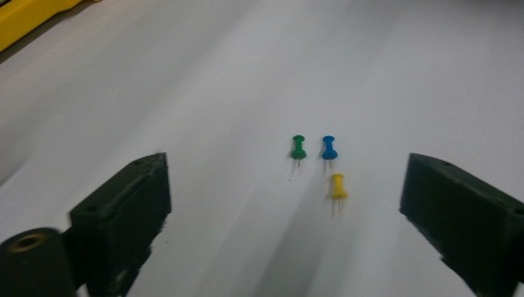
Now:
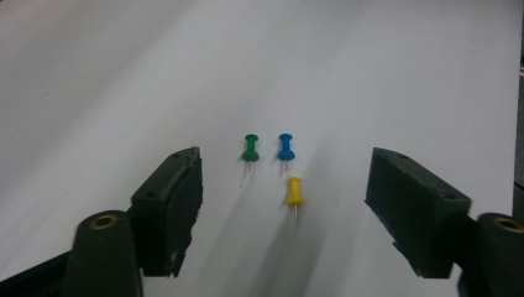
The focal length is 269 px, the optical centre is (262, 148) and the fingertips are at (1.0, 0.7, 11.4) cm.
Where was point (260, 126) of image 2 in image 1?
[305, 128]
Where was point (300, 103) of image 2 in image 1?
[341, 109]
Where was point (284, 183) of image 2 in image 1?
[328, 179]
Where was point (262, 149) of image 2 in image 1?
[308, 148]
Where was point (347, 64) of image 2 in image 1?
[382, 77]
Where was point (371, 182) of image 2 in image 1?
[407, 190]
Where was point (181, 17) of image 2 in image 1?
[231, 32]
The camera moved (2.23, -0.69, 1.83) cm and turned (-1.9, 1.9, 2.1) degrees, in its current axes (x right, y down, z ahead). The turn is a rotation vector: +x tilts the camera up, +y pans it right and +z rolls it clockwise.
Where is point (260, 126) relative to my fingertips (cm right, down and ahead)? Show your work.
Match in image 1: (305, 128)
Lens distortion: small
Corrected for the turn = (305, 128) rotated by (1.9, -1.9, -2.1) degrees = (295, 118)
Disparity in x = 295 - 260 = 35 px
Pixels from centre = 295 - 262 = 33 px
Depth = (focal length * move right - pixels from centre * move ahead) / disparity = (269 * 2.23 - 33 * 1.83) / 35 = (599.87 - 60.39) / 35 = 539.48 / 35 = 15.4 cm
Right of the camera = (x - centre x) * depth / focal length = (260 - 262) * 15.4 / 269 = -0.1 cm
Down from the camera = (y - centre y) * depth / focal length = (126 - 148) * 15.4 / 269 = -1.3 cm
From the fingertips = (right, down, depth) - fingertips = (-0.1, -1.3, 15.4) - (1.0, 0.7, 11.4) = (-1.1, -2.0, 4.0) cm
If I closed now, would that point be between the fingertips? no
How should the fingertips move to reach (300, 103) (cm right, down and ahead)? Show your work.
Match in image 1: (341, 109)
Lens distortion: small
Corrected for the turn = (341, 109) rotated by (1.9, -1.9, -2.1) degrees = (330, 98)
Disparity in x = 330 - 300 = 30 px
Pixels from centre = 330 - 262 = 68 px
Depth = (focal length * move right - pixels from centre * move ahead) / disparity = (269 * 2.23 - 68 * 1.83) / 30 = (599.87 - 124.44) / 30 = 475.43 / 30 = 15.8 cm
Right of the camera = (x - centre x) * depth / focal length = (300 - 262) * 15.8 / 269 = 2.2 cm
Down from the camera = (y - centre y) * depth / focal length = (103 - 148) * 15.8 / 269 = -2.6 cm
From the fingertips = (right, down, depth) - fingertips = (2.2, -2.6, 15.8) - (1.0, 0.7, 11.4) = (1.2, -3.3, 4.4) cm
If I closed now, would that point be between the fingertips? no
